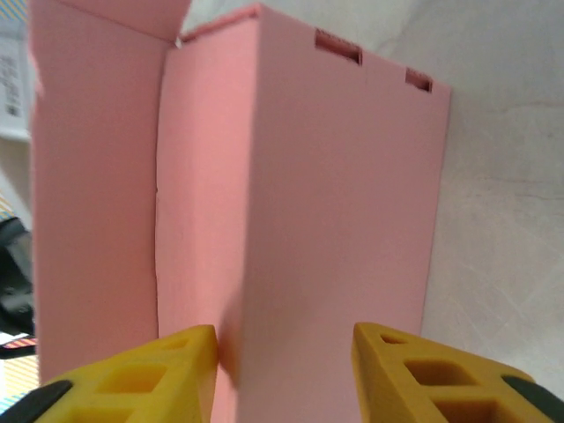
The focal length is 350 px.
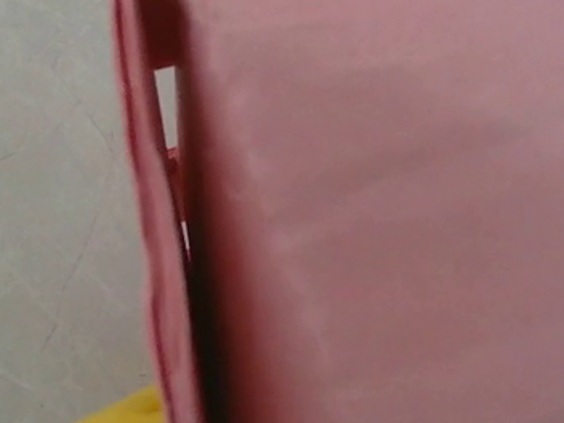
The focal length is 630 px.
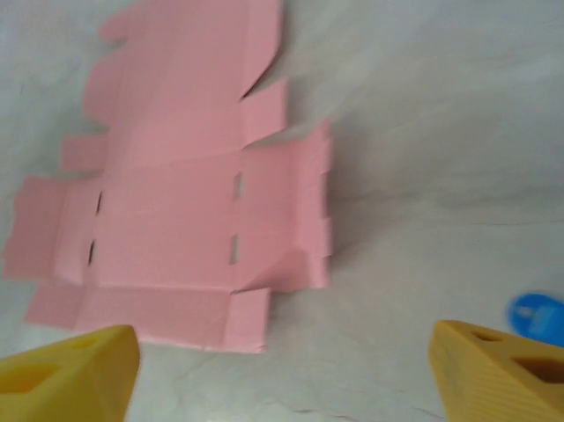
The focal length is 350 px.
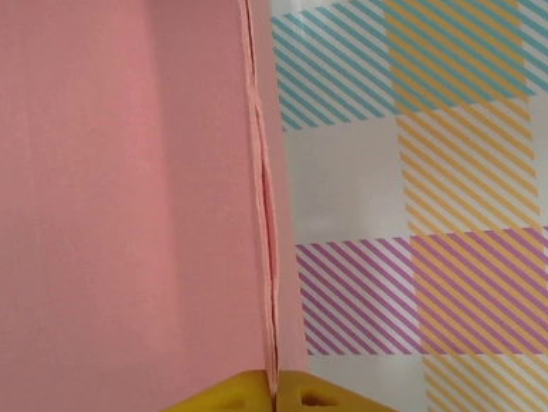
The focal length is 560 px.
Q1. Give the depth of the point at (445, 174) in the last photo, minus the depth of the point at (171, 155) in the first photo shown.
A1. 282 mm

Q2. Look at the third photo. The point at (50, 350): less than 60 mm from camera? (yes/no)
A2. no

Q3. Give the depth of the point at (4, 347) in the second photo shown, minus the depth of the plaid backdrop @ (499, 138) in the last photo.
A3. -251 mm

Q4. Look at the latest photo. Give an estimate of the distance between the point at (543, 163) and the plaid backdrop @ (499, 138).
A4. 32 mm

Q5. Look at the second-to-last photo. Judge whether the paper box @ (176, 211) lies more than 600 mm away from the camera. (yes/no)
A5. no

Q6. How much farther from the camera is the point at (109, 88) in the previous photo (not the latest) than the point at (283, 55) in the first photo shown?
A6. 259 mm

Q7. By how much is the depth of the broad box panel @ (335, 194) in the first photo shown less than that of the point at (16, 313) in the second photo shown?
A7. 21 mm

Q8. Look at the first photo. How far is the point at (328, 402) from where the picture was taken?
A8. 121 mm

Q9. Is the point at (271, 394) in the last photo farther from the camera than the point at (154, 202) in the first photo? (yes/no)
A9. no

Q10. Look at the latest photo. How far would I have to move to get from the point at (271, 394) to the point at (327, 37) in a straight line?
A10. 357 mm

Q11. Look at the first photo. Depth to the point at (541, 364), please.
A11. 121 mm

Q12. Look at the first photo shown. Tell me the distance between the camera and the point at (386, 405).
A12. 65 mm

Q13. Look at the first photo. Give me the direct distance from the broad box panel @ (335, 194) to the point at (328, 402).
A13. 74 mm

